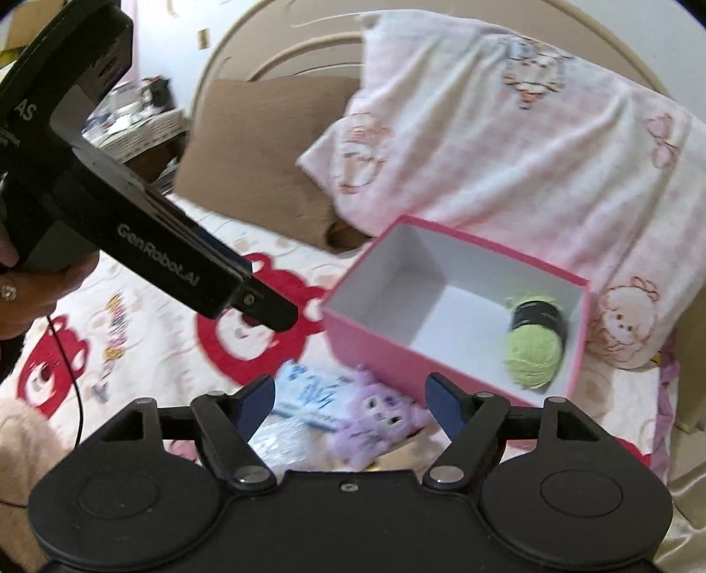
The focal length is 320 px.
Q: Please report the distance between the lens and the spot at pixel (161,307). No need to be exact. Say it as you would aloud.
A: Fifty-three centimetres.
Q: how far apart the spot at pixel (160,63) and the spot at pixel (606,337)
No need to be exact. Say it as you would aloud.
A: One hundred ninety-three centimetres.
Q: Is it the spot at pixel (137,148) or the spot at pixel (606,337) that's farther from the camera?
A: The spot at pixel (137,148).
